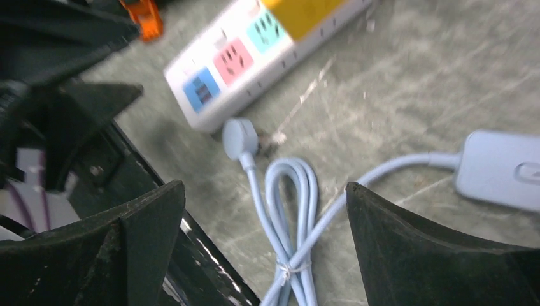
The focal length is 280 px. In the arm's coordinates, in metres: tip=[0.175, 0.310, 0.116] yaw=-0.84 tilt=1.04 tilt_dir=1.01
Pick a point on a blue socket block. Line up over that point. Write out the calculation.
Blue socket block: pixel (201, 88)
Spot straight below the gripper: (318, 185)
Offset right in the picture ~ -0.106 m
Offset up in the picture ~ 0.092 m
Picture right, in the arm's axes = (cos(yaw), sin(yaw)) = (cos(-0.84), sin(-0.84)) = (0.667, -0.745)
Picture up, in the arm's axes = (-sin(yaw), cos(yaw)) = (0.745, 0.667)
Move = offset right * picture right + offset up * picture up = -0.106 * (0.667, -0.745) + 0.092 * (0.745, 0.667) = (-0.002, 0.140) m
New position = tip + move = (0.175, 0.310) + (-0.002, 0.140) = (0.173, 0.450) m
Distance to move = sqrt((-0.002)**2 + 0.140**2) = 0.140 m
Lined up already (within 0.02 m)? 0.140 >= 0.02, so no
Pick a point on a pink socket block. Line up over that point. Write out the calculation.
Pink socket block: pixel (233, 60)
Spot straight below the gripper: (318, 185)
Offset right in the picture ~ -0.070 m
Offset up in the picture ~ 0.114 m
Picture right, in the arm's axes = (cos(yaw), sin(yaw)) = (cos(-0.84), sin(-0.84)) = (0.667, -0.745)
Picture up, in the arm's axes = (-sin(yaw), cos(yaw)) = (0.745, 0.667)
Move = offset right * picture right + offset up * picture up = -0.070 * (0.667, -0.745) + 0.114 * (0.745, 0.667) = (0.038, 0.128) m
New position = tip + move = (0.175, 0.310) + (0.038, 0.128) = (0.213, 0.438) m
Distance to move = sqrt(0.038**2 + 0.128**2) = 0.134 m
Lined up already (within 0.02 m)? 0.134 >= 0.02, so no
